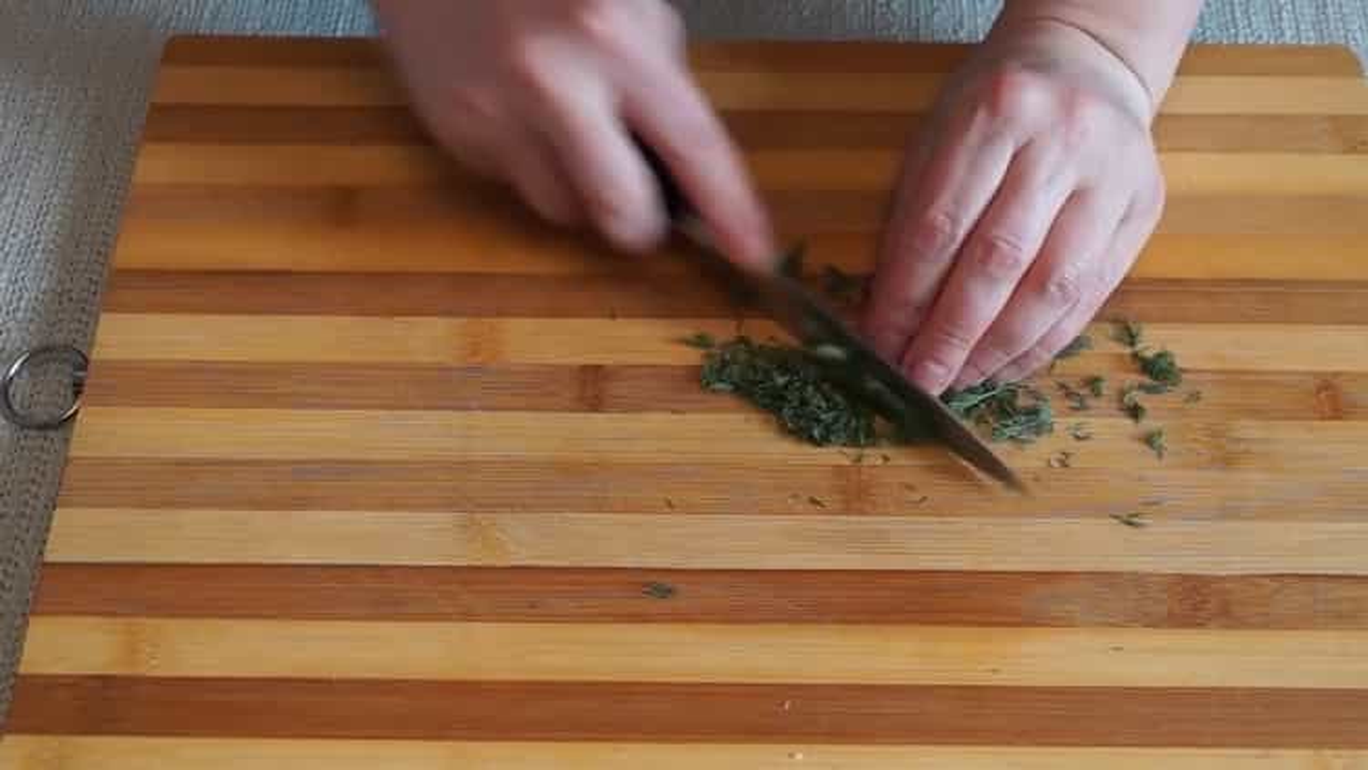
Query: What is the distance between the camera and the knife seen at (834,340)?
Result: Approximately 94.4 centimeters
